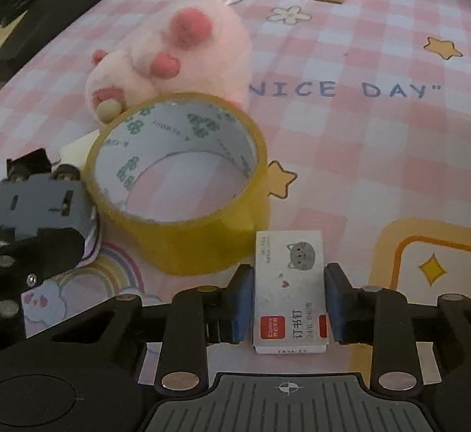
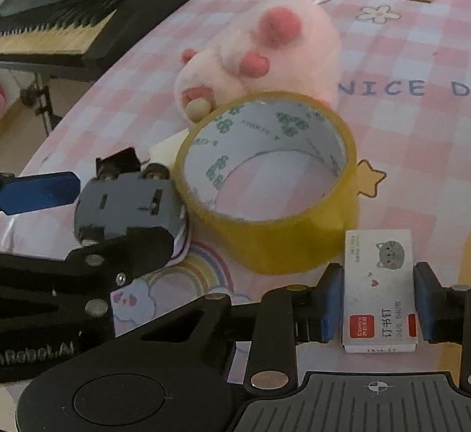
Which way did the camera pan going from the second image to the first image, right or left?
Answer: right
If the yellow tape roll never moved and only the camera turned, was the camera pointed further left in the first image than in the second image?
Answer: no
